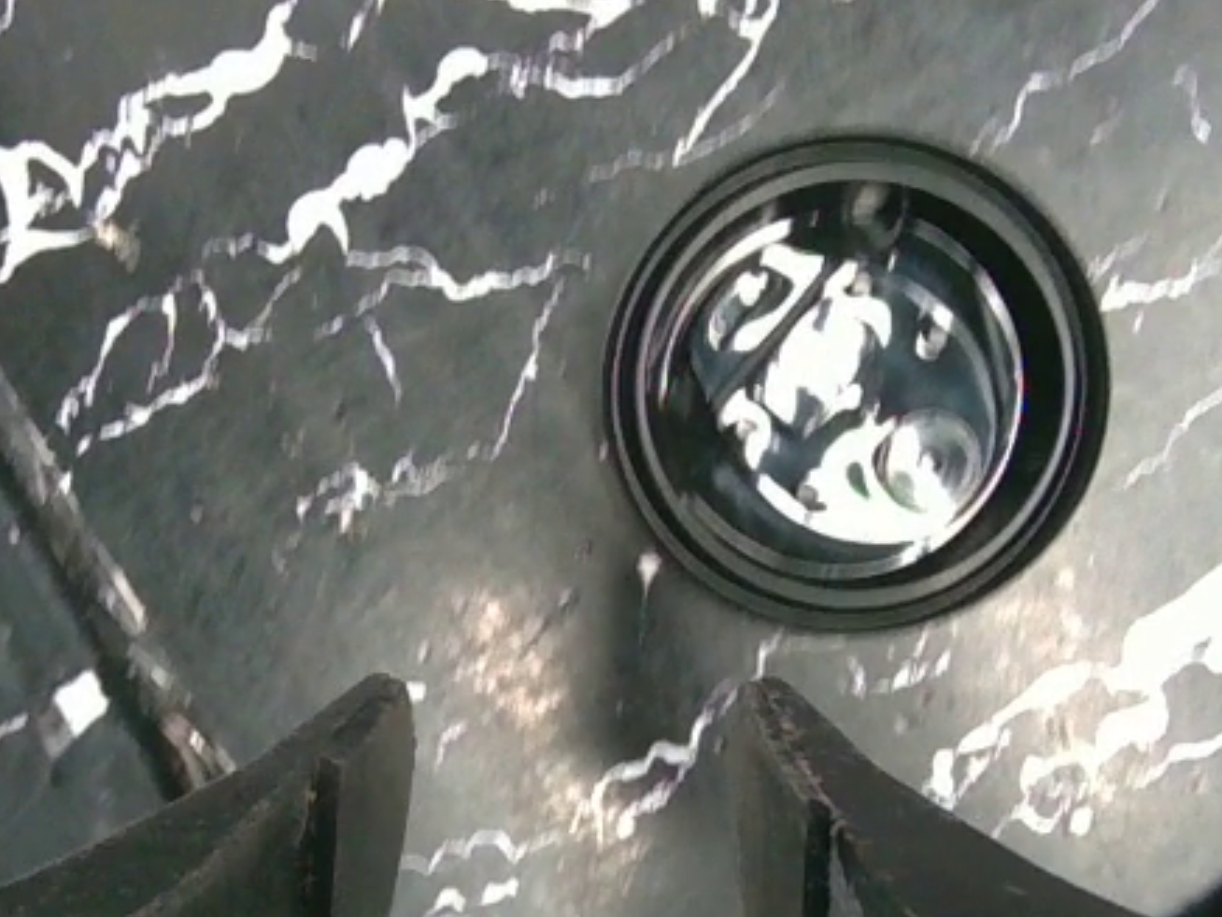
the black lid located at (861, 379) z distance from camera (centimeters):
23.7
width of the black lid located at (861, 379) (centimeters):
9.5
